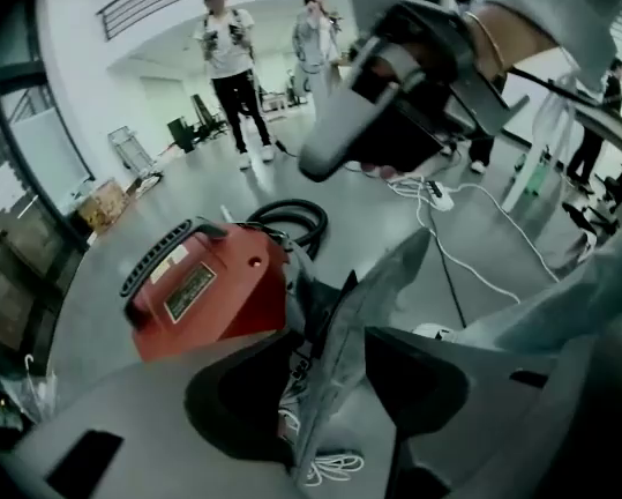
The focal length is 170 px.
Prompt: So how far away from us is the vacuum at (209, 284) in this picture (cm)? Digits only.
Response: 15.9

Prompt: If you stretched a string from the surface at (353, 190) straight to the vacuum at (209, 284), how long would it be (cm)? Digits only.
Response: 95.3

Prompt: Which lies at the greater depth: the surface at (447, 247) or the surface at (464, 163)?
Response: surface at (464, 163)

Prompt: As seen in the photo, which lies farther from the camera: the surface at (209, 109) or the surface at (317, 96)?
Response: surface at (209, 109)

Prompt: Of the surface at (342, 184) and the surface at (492, 243), is the latter farther from the camera? Write 1 for yes and 0 for no.
Response: 0

